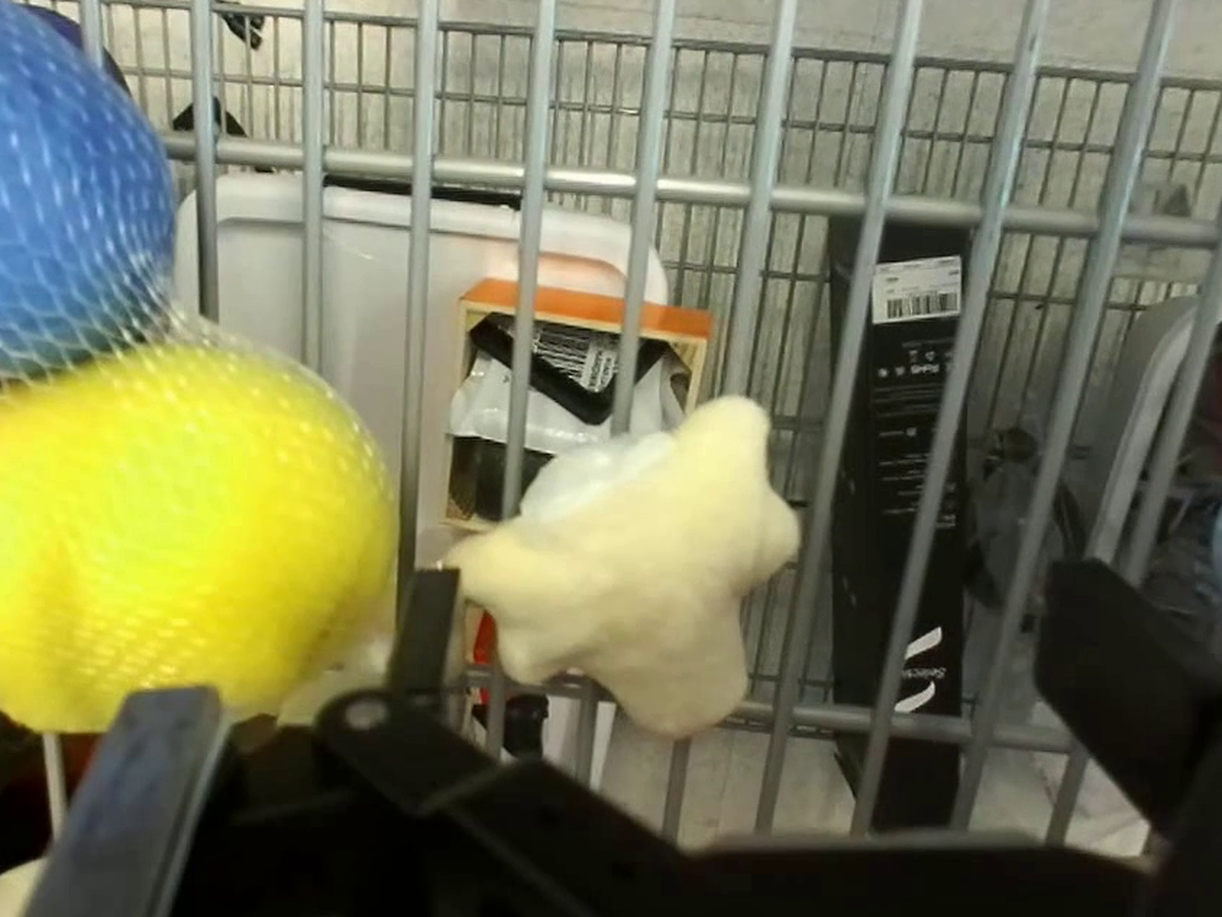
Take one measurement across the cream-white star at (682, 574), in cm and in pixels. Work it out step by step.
Physical size ≈ 5.8 cm
Endpoints: (496, 639), (801, 533)
Size in the image = √((801 − 496)² + (639 − 533)²) = 323 px
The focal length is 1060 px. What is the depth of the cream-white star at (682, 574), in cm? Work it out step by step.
Depth = focal length × physical size ÷ size in the image = 1060 × 5.8 ÷ 323 = 19.0 cm
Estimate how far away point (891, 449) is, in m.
0.679
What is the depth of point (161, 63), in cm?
86.0
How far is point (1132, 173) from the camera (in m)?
0.182
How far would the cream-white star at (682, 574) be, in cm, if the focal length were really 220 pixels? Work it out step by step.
Depth = focal length × physical size ÷ size in the image = 220 × 5.8 ÷ 323 = 4.0 cm
